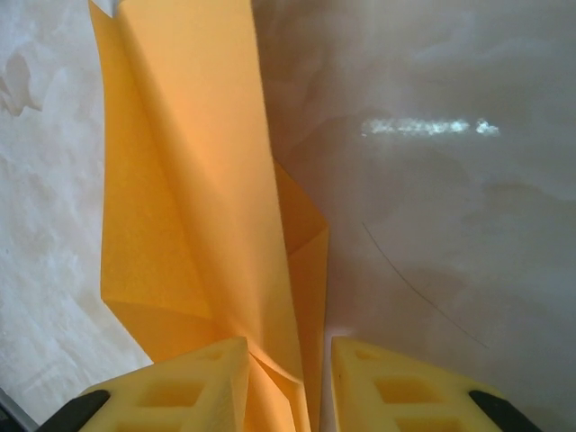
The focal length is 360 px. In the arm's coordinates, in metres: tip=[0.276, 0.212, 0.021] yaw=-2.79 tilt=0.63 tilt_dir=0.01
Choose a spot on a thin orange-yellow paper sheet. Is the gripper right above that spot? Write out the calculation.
Thin orange-yellow paper sheet: at (207, 265)
Going straight down, the gripper lands at: (294, 350)
Offset right in the picture ≈ -0.037 m
Offset up in the picture ≈ 0.016 m
Picture right, in the arm's axes = (cos(yaw), sin(yaw)) = (cos(-2.79), sin(-2.79)) = (-0.939, -0.344)
Picture up, in the arm's axes = (-sin(yaw), cos(yaw)) = (0.344, -0.939)
Move = offset right × picture right + offset up × picture up = -0.037 × (-0.939, -0.344) + 0.016 × (0.344, -0.939) = (0.040, -0.002) m
New position = tip + move = (0.276, 0.212) + (0.040, -0.002) = (0.316, 0.210) m
Length of the move = √(0.040² + (-0.002)²) = 0.040 m
Lined up (within 0.02 m)? 0.040 ≥ 0.02, so no
